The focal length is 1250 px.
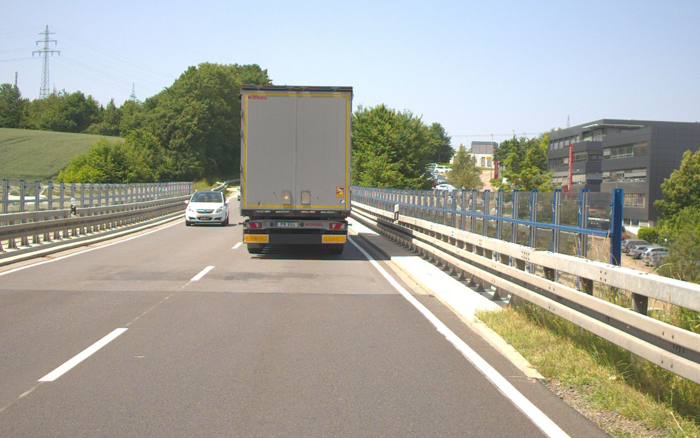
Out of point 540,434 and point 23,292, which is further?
point 23,292

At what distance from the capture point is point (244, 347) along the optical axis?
1280 centimetres

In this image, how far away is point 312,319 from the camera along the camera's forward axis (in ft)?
50.7

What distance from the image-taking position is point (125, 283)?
2118 centimetres

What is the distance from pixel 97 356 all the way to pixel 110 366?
0.59 metres

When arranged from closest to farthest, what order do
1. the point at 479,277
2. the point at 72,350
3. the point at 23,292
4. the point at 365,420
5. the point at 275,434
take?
1. the point at 275,434
2. the point at 365,420
3. the point at 72,350
4. the point at 23,292
5. the point at 479,277

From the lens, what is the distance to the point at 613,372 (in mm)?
10540

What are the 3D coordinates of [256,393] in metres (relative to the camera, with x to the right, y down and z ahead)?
(-0.72, 1.34, 9.71)

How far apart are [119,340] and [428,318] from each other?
4.48m

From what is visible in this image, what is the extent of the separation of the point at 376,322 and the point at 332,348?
2.69m

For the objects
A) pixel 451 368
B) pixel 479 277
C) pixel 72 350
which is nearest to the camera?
pixel 451 368

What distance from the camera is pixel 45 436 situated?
7.94 meters

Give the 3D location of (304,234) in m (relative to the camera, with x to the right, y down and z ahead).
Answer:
(-1.09, 0.36, 30.29)

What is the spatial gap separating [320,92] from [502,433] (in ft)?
67.4

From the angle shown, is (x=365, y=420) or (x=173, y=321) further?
(x=173, y=321)

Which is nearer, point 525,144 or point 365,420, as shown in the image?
point 365,420

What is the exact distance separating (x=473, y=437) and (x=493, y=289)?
1136 centimetres

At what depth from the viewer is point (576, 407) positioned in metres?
9.53

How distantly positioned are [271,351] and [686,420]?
4.86m

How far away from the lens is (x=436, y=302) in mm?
18204

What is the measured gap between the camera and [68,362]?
38.0ft

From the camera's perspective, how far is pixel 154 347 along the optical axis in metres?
12.6

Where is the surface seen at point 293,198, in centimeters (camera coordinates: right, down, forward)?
(-125, -45, 2793)
